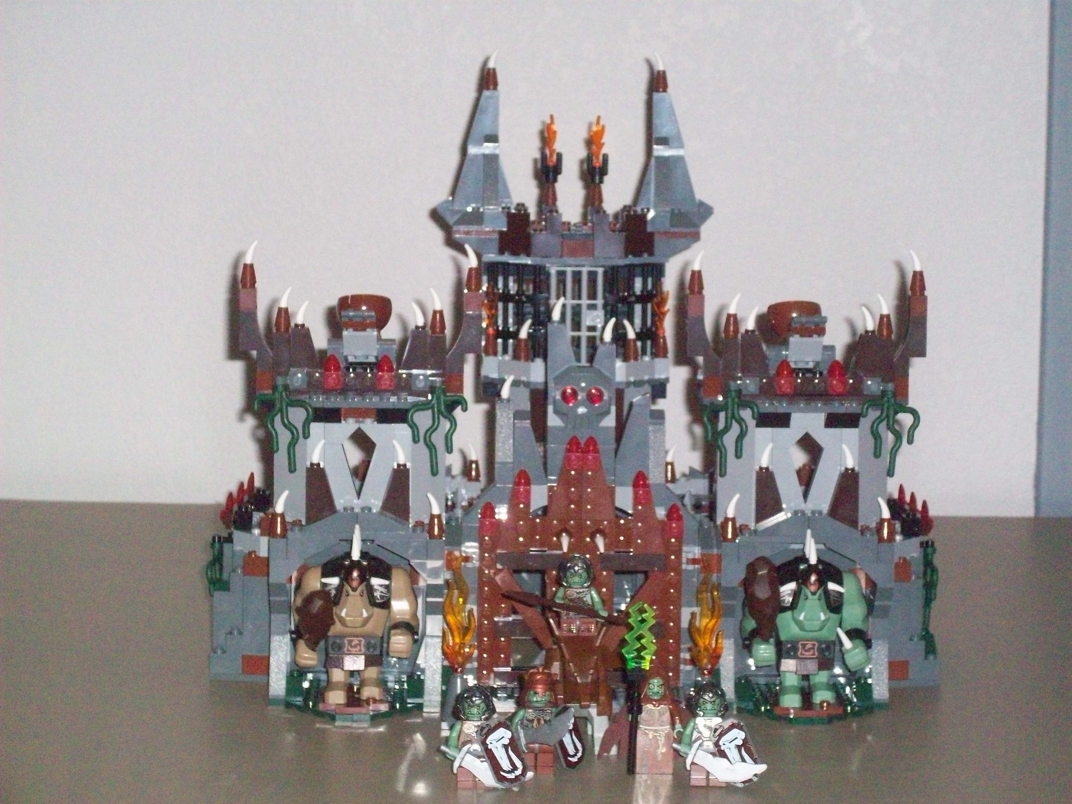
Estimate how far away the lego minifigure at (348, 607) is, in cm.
158.5
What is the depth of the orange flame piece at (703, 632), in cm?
158.0
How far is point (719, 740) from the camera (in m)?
1.456
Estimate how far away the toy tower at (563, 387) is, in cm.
166.6
